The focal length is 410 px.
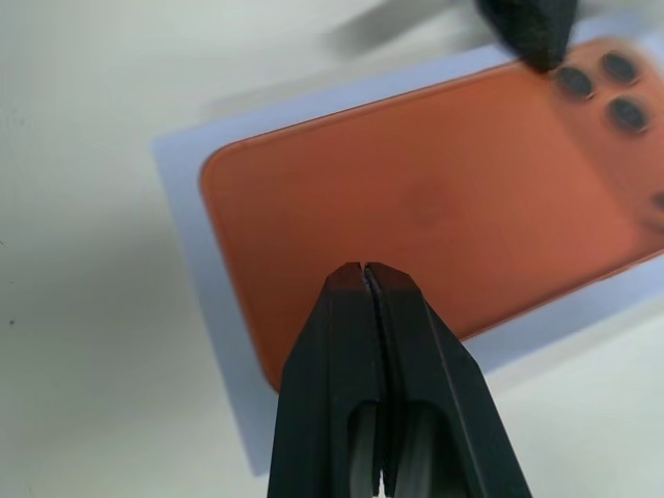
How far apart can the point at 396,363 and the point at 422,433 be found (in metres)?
0.010

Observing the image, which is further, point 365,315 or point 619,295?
point 619,295

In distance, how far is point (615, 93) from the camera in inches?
5.63

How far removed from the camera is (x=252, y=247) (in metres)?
0.106

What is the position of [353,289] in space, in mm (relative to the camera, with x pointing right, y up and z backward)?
(5, -8, -80)

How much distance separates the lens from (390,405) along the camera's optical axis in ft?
0.200

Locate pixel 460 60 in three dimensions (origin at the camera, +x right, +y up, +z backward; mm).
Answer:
(47, 67, -145)

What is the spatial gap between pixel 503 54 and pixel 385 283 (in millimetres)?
113

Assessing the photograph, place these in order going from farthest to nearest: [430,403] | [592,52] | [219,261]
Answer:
[592,52], [219,261], [430,403]

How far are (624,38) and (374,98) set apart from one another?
0.108 m

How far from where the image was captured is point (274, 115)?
0.129 m

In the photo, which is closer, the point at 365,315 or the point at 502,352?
the point at 365,315

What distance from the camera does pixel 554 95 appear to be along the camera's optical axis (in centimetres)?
13.9

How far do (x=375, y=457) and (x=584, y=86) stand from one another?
0.477ft

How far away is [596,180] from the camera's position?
0.128 meters

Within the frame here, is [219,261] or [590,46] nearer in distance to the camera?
[219,261]

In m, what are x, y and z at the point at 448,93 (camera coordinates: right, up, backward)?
(0.040, 0.050, -0.133)

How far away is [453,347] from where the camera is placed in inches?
2.81

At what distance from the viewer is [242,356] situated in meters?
0.099

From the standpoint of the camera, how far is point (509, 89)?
13.7cm

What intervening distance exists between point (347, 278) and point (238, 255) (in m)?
0.034

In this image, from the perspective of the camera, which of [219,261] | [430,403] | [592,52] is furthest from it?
[592,52]

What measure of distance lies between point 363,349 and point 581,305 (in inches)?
3.18
